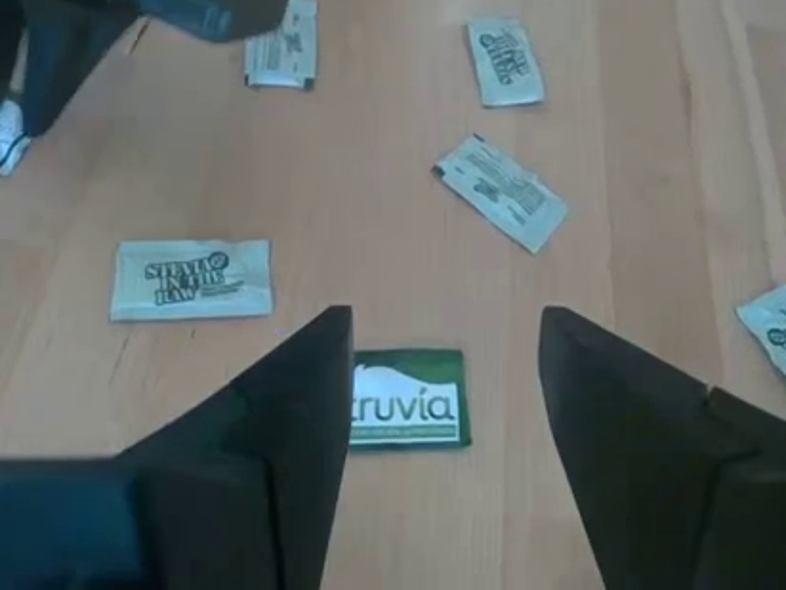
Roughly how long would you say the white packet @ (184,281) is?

approximately 6.2 cm

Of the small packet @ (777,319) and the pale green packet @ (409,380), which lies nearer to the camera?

the pale green packet

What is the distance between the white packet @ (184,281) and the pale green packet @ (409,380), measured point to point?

approximately 9.9 cm

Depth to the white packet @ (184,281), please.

approximately 25.3 cm

